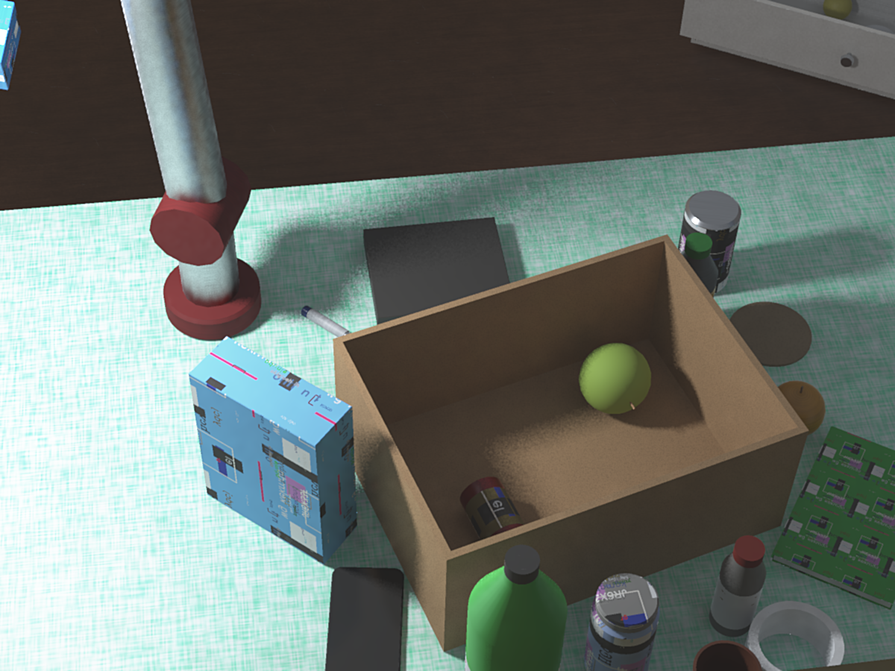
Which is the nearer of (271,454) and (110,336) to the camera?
(271,454)

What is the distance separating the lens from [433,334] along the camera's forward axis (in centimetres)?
182.6

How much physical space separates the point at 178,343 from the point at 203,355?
0.036m

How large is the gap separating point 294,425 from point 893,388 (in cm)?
74.1

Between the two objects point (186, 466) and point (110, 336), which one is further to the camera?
point (110, 336)

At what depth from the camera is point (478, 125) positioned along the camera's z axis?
11.941 feet

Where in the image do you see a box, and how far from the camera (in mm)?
(276, 449), 1682 mm

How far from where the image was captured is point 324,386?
1.949 metres

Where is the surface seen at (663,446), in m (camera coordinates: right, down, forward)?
(0.243, 0.125, 1.898)

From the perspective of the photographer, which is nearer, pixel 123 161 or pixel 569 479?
pixel 569 479

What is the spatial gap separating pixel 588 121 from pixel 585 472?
189.1 cm

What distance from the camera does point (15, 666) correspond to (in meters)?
1.704

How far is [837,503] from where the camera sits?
1.839m

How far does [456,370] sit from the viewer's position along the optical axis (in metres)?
1.890

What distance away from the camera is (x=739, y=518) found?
1781 millimetres

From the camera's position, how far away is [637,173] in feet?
7.192

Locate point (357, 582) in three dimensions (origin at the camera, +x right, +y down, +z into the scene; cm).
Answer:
(-9.4, 25.9, 176.7)

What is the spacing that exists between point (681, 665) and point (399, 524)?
322 mm
